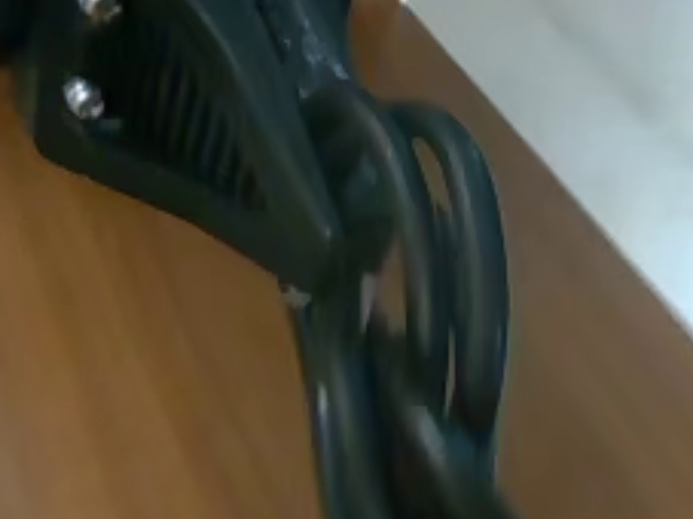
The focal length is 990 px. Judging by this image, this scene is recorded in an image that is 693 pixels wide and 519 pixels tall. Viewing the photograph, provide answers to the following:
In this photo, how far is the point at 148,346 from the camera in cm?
67.7

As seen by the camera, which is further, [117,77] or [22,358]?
[22,358]

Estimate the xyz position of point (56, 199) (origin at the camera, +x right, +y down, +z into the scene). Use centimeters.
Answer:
(-21.3, -4.3, 77.4)

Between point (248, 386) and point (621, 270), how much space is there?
358 mm

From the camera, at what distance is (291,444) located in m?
0.634

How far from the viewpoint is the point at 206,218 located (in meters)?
0.176

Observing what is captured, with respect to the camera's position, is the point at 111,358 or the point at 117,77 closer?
the point at 117,77

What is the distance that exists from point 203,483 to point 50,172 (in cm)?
31.5

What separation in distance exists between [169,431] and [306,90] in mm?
496

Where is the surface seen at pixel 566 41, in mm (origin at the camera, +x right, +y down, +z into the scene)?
(202, -199, 901)

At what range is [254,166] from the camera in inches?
6.34

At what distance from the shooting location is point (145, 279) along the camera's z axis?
0.727 metres

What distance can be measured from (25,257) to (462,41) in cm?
53.2

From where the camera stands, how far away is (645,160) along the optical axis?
0.825m

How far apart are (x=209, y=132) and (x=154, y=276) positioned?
56.9 cm

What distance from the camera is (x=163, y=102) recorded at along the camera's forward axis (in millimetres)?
181

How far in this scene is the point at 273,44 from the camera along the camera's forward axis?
0.161 metres

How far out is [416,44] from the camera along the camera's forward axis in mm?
1086

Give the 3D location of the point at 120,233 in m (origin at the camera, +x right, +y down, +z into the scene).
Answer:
(-0.164, -0.018, 0.760)

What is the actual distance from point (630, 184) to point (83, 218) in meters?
0.447
